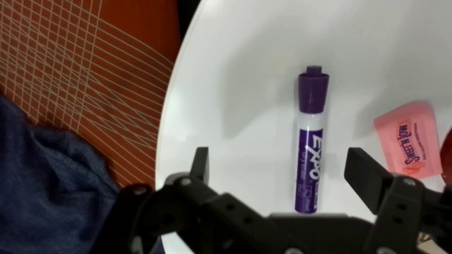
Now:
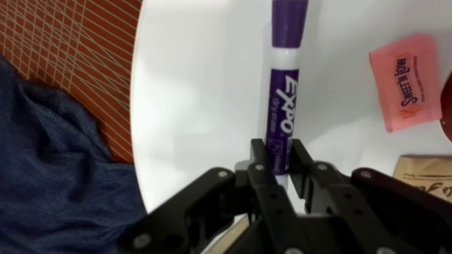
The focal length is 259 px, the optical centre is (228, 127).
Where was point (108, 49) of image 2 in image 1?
[115, 91]
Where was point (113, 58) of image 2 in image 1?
[120, 99]
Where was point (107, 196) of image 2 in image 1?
hidden
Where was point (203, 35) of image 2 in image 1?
[223, 114]
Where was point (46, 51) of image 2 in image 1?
[55, 96]
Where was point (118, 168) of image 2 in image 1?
hidden
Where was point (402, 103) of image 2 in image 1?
[406, 162]
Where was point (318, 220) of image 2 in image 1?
on the gripper
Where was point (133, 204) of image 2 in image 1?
hidden
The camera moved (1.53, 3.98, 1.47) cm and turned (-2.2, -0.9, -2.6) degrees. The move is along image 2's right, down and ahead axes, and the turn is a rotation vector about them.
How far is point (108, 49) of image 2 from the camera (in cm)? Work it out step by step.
Match in image 1: (115, 91)
Lens distortion: small
Without the rotation = (115, 91) rotated by (2.2, 0.9, 2.6) degrees = (121, 76)
Disparity in y = 76 - 49 = 27 px
Pixels from centre = 76 - 127 = -51 px
Depth = (focal length * move down - pixels from centre * move ahead) / disparity = (259 * 3.98 - (-51) * 1.47) / 27 = (1030.82 - (-74.97)) / 27 = 1105.79 / 27 = 41.0 cm
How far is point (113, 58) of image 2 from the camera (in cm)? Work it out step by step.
Match in image 1: (120, 99)
Lens distortion: small
Without the rotation = (120, 99) rotated by (2.2, 0.9, 2.6) degrees = (126, 84)
Disparity in y = 84 - 58 = 26 px
Pixels from centre = 84 - 127 = -43 px
Depth = (focal length * move down - pixels from centre * move ahead) / disparity = (259 * 3.98 - (-43) * 1.47) / 26 = (1030.82 - (-63.21)) / 26 = 1094.03 / 26 = 42.1 cm
